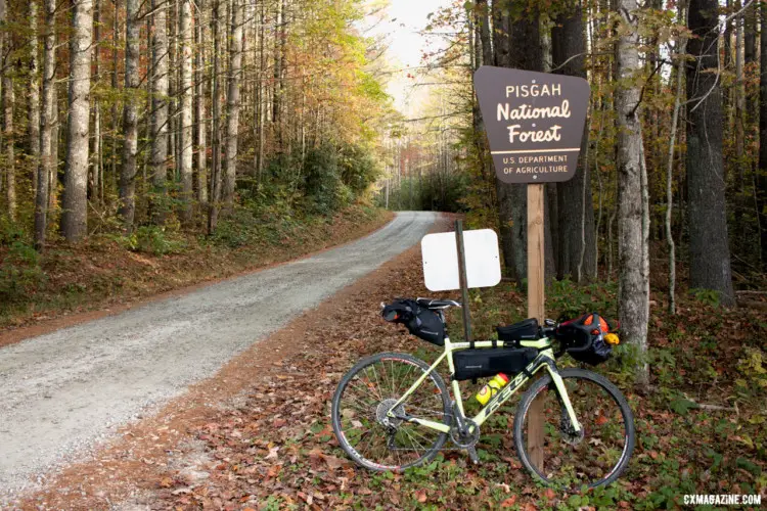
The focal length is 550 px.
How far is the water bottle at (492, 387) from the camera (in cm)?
427.3
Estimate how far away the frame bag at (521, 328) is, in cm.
418.0
